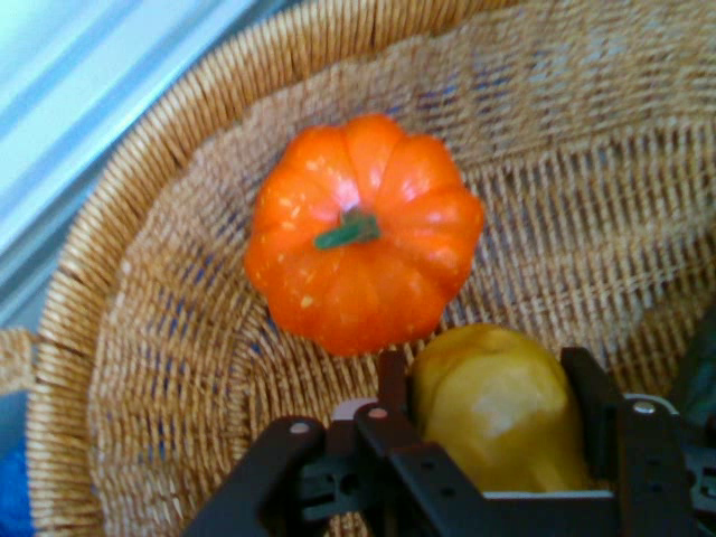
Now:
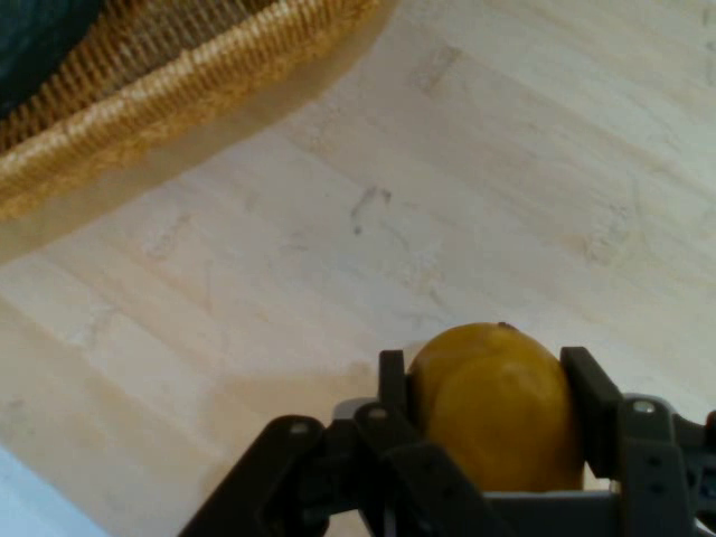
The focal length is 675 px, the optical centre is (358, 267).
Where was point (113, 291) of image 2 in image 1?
out of view
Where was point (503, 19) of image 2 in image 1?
out of view
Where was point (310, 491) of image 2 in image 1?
moved
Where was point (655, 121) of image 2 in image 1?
out of view
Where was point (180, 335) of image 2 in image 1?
out of view
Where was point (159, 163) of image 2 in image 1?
out of view
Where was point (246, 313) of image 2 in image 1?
out of view
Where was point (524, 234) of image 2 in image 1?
out of view
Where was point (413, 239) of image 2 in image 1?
out of view
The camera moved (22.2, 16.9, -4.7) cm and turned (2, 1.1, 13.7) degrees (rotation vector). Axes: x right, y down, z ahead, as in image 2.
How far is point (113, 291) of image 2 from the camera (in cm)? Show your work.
Match in image 1: out of view, so can't triangulate
Estimated depth ≈ 25.6 cm
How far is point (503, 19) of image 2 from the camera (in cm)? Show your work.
Match in image 1: out of view, so can't triangulate
Estimated depth ≈ 26.7 cm
